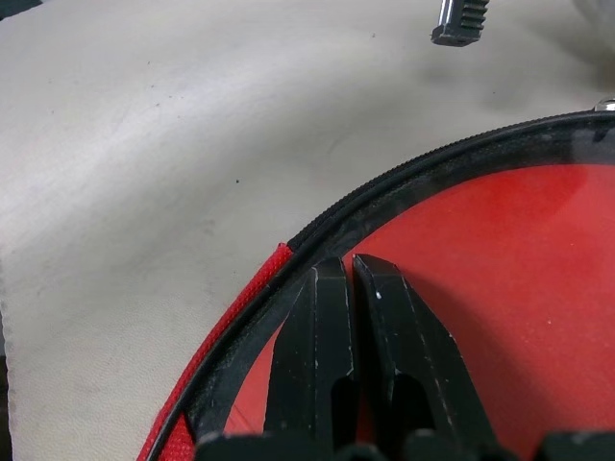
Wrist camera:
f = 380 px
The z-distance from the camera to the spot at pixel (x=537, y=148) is 4.8 in.
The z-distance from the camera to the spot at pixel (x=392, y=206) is 4.7 in.
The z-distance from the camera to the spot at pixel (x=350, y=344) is 2.7 in.
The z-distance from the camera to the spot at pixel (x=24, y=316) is 6.0 in.
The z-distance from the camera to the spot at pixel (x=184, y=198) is 6.9 in.
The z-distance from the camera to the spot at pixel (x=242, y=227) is 6.2 in.
